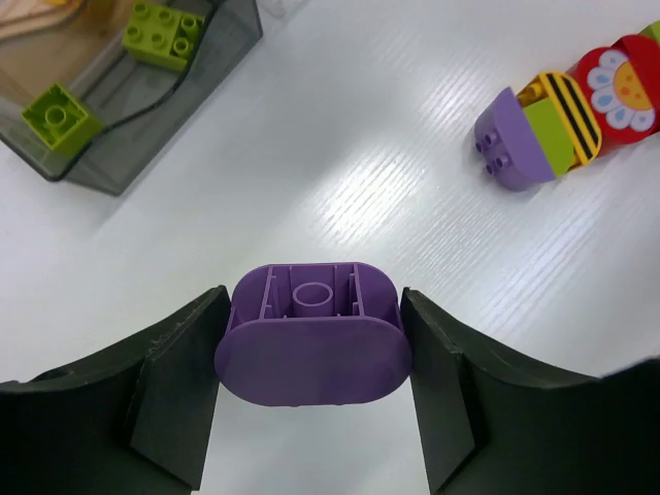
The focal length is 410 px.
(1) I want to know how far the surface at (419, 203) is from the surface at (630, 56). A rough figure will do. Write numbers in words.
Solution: Fifteen centimetres
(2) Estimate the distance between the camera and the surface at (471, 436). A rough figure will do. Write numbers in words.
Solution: Seven centimetres
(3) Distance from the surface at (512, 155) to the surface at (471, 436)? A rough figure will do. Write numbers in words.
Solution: Twenty-one centimetres
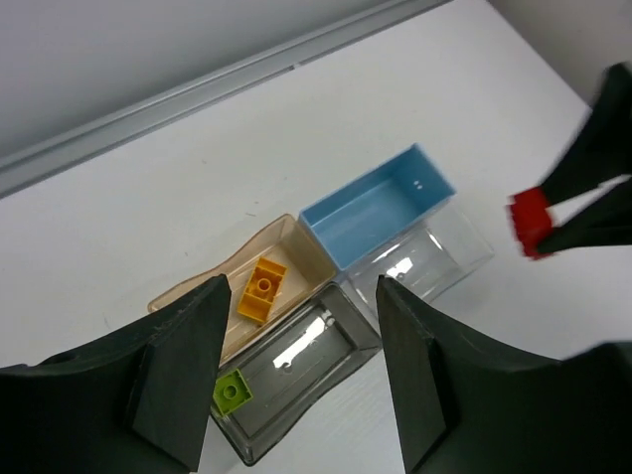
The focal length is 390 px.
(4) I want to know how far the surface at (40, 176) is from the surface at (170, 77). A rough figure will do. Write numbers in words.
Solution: Nineteen centimetres
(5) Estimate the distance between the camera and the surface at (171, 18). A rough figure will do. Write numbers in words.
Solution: Forty-two centimetres
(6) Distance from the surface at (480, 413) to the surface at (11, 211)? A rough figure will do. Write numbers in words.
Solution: Forty-nine centimetres
